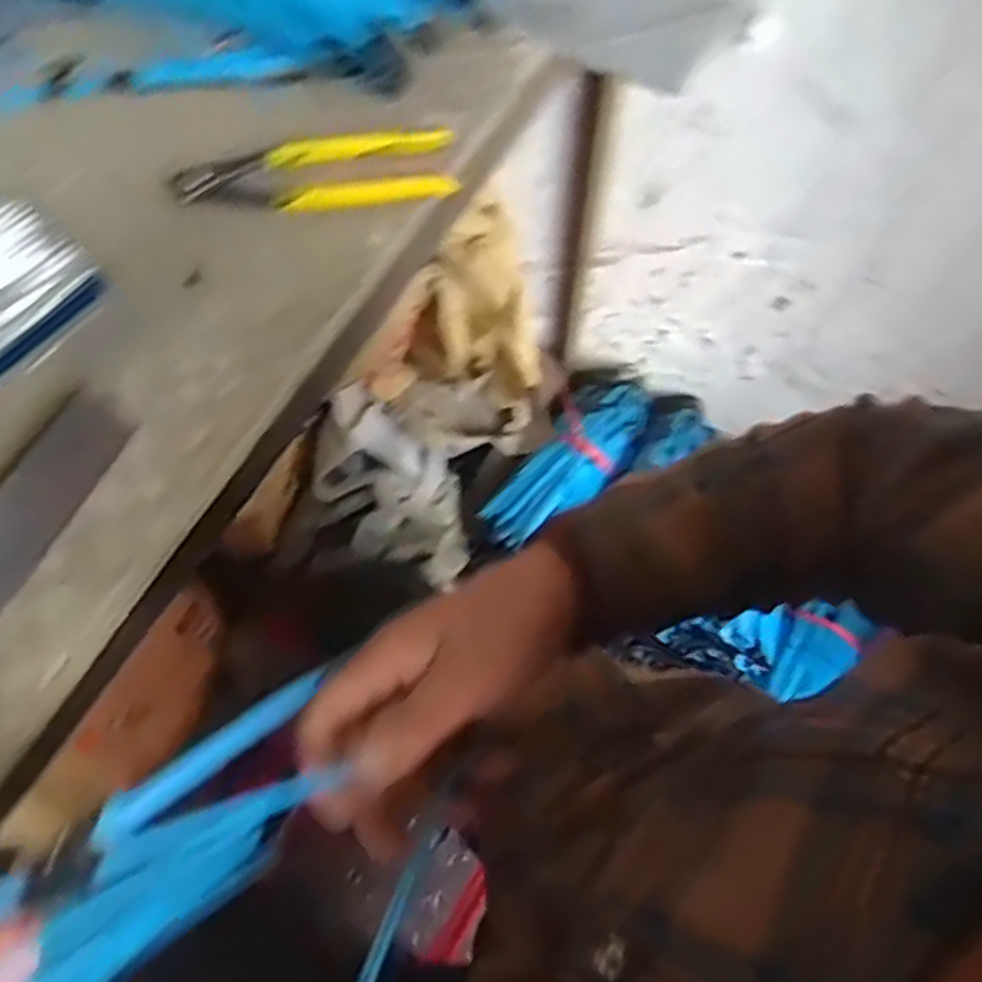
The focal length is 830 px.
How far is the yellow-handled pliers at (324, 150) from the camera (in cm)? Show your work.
Edge pixels: (175, 199), (453, 177)
Actual size parallel to the image plane ≈ 17.0 cm
Size in the image = √((453 - 175)² + (199 - 177)²) = 279 px
Distance = focal length × actual size / size in the image = 830 × 17.0 / 279 = 50.6 cm
